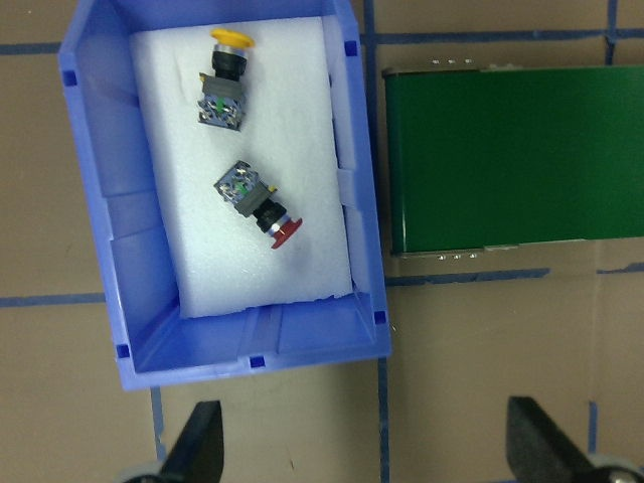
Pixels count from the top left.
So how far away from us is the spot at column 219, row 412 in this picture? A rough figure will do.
14 centimeters
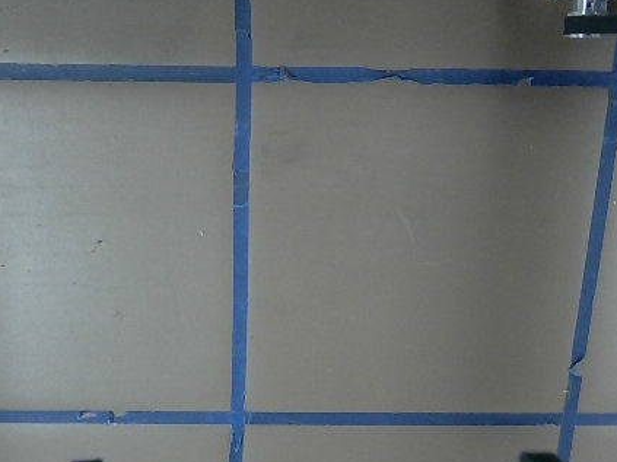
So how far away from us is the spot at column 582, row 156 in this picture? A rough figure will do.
46 centimeters
